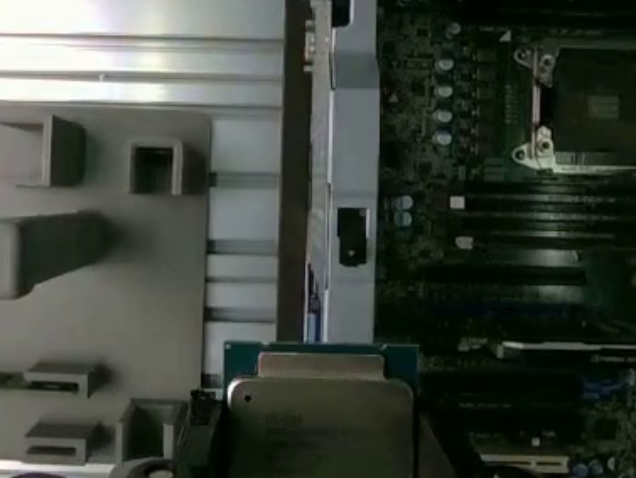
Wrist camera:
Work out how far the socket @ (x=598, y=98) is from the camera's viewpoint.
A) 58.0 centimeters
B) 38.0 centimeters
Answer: B
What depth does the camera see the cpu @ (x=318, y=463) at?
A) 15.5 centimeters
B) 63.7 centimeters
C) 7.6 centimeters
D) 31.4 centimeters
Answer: A
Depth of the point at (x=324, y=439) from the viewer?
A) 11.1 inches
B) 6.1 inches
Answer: B
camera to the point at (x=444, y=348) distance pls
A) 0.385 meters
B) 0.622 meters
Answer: A
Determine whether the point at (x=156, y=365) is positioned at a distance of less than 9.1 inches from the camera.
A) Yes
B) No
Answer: B
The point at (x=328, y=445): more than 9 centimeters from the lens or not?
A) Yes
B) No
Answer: A
